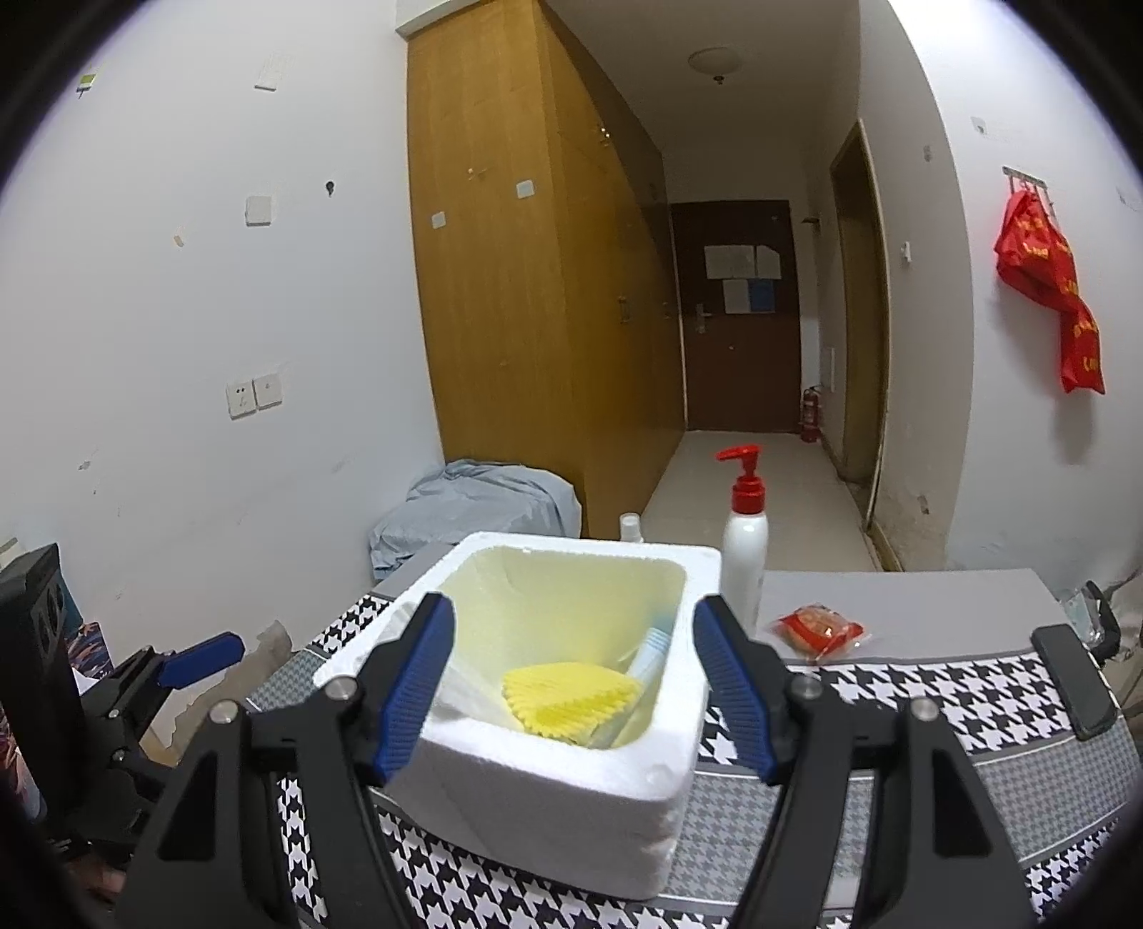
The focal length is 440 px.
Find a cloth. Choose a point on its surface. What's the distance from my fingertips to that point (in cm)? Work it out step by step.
Where the fingertips would meet: pixel (576, 607), depth ~ 12.9 cm
Cloth: pixel (466, 498), depth ~ 144.0 cm
Forward = object depth - fingertip depth = 144.0 - 12.9 = 131.1 cm
Right of the fingertips ~ -35.8 cm
Down from the fingertips ~ 0.4 cm
Total distance = sqrt(forward**2 + right**2 + down**2) = sqrt(131.1**2 + (-35.8)**2 + 0.4**2) = 135.9 cm
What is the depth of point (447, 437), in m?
1.678
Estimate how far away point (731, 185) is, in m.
2.859
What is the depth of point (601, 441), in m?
1.702
